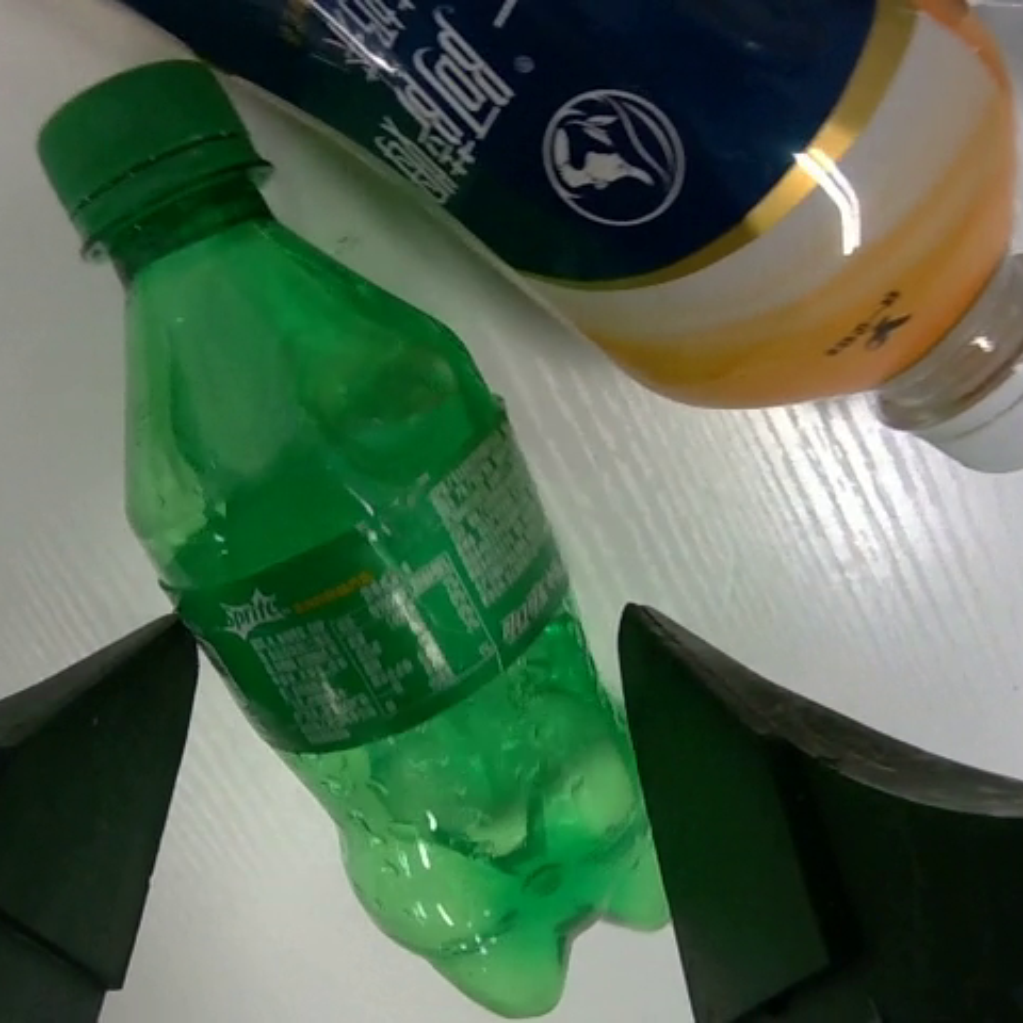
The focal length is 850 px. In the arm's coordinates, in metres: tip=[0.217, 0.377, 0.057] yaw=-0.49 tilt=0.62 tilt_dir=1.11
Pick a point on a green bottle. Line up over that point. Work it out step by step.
Green bottle: at (339, 523)
Where the gripper would land: (407, 626)
Offset right in the picture ≈ -0.007 m
Offset up in the picture ≈ 0.027 m
Picture right, in the arm's axes = (cos(yaw), sin(yaw)) = (cos(-0.49), sin(-0.49)) = (0.882, -0.471)
Picture up, in the arm's axes = (-sin(yaw), cos(yaw)) = (0.471, 0.882)
Move = offset right * picture right + offset up * picture up = -0.007 * (0.882, -0.471) + 0.027 * (0.471, 0.882) = (0.007, 0.027) m
New position = tip + move = (0.217, 0.377) + (0.007, 0.027) = (0.224, 0.404) m
Length of the move = sqrt(0.007^2 + 0.027^2) = 0.028 m
Already lined up (within 0.02 m)? 0.028 >= 0.02, so no
